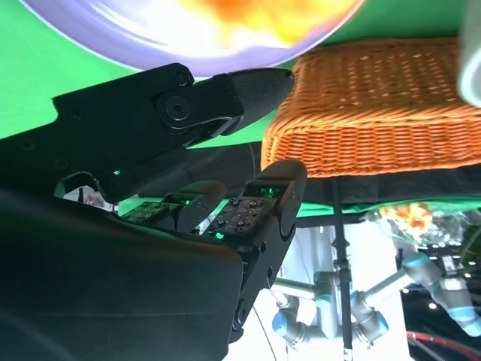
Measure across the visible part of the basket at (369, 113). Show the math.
Physical span ≈ 13.3 cm
Edge pixels: (277, 113), (462, 102)
Span in the image = √((462 − 277)² + (113 − 102)²) = 185 px
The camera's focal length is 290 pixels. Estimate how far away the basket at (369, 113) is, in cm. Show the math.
Distance from the camera = focal length × physical span ÷ span in the image = 290 × 13.3 ÷ 185 = 20.8 cm
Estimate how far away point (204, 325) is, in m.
0.069
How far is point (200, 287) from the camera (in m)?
0.067
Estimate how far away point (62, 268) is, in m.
0.048
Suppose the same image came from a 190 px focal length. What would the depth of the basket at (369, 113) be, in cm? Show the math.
Distance from the camera = focal length × physical span ÷ span in the image = 190 × 13.3 ÷ 185 = 13.7 cm
